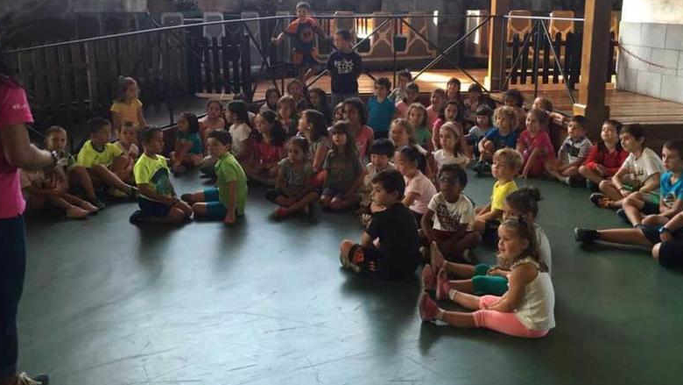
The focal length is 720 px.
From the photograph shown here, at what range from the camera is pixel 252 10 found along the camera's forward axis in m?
14.1

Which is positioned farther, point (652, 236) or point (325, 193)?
point (325, 193)

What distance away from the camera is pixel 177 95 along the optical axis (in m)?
9.77

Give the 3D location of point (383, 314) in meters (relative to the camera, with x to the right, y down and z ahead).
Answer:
(0.21, 0.62, 3.69)

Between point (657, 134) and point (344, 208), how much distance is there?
11.1 ft

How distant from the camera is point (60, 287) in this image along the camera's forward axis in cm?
406

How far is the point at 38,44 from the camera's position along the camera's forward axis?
810 centimetres

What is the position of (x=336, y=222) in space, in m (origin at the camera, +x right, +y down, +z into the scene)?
(-0.04, 0.22, 5.36)

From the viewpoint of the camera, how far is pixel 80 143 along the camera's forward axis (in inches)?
274

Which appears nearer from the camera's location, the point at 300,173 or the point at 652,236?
the point at 652,236

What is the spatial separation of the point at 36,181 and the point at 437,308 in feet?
11.3

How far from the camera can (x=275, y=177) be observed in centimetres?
647

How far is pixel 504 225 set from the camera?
331cm

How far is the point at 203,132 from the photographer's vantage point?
7428 millimetres

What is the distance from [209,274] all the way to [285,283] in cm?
49

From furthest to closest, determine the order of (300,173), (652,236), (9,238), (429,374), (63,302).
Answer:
(300,173), (652,236), (63,302), (429,374), (9,238)

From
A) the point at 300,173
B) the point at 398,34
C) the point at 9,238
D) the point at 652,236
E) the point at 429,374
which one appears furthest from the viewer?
the point at 398,34

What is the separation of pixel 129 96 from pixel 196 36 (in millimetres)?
2900

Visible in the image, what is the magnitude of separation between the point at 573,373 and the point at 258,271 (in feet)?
6.36

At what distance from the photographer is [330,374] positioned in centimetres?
306

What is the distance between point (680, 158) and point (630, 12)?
5398 millimetres

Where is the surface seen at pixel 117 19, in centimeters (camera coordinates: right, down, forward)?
(-318, -245, 1024)

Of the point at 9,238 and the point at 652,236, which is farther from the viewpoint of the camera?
the point at 652,236
